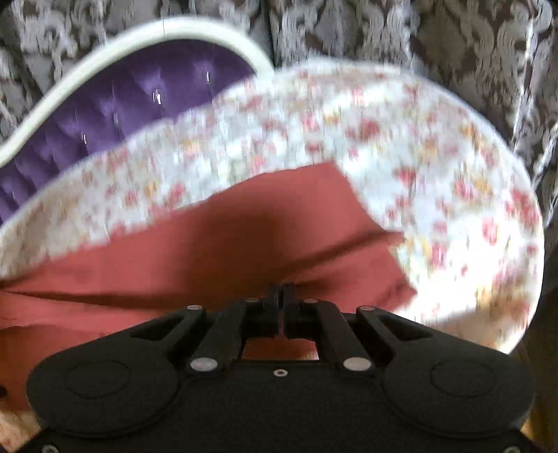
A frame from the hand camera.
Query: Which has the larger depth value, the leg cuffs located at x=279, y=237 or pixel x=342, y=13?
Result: pixel x=342, y=13
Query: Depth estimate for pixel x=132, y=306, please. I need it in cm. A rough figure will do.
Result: roughly 20 cm
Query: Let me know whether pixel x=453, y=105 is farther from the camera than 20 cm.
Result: yep
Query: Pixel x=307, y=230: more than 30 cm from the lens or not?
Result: nope
